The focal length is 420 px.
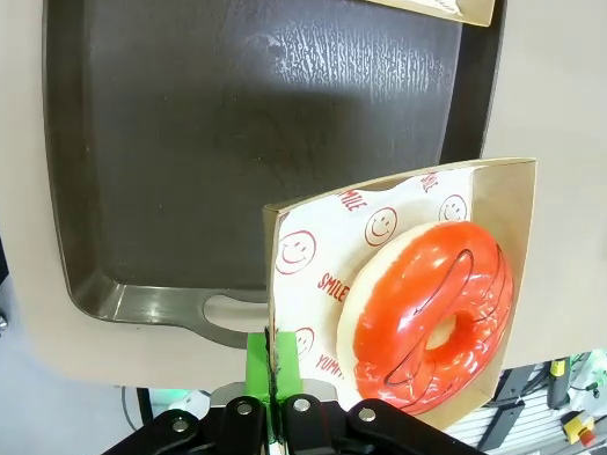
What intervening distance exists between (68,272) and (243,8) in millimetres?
216

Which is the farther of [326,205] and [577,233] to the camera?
[577,233]

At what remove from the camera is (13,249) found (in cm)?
28.0

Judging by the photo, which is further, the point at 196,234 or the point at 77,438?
the point at 77,438

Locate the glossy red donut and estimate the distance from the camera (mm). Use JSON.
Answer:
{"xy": [430, 313], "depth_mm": 156}

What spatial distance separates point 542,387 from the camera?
2.305 feet

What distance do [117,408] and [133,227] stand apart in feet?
5.022

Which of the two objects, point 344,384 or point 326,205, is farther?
point 344,384

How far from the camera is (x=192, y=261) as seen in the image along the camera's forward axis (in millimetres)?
302

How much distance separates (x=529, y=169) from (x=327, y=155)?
14.3 cm

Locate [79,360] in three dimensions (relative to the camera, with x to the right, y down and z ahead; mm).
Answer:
(-205, 123, 334)

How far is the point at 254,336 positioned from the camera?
0.456 feet

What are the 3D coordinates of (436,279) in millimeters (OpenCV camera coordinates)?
(51, 20, 154)

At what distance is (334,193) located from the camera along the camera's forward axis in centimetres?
14.1

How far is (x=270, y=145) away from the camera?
272mm

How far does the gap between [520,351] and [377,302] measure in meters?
0.365

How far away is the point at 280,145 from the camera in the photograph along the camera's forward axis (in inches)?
10.75

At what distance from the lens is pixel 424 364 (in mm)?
172

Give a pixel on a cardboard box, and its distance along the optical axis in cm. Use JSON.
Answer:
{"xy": [401, 193], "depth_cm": 15.6}
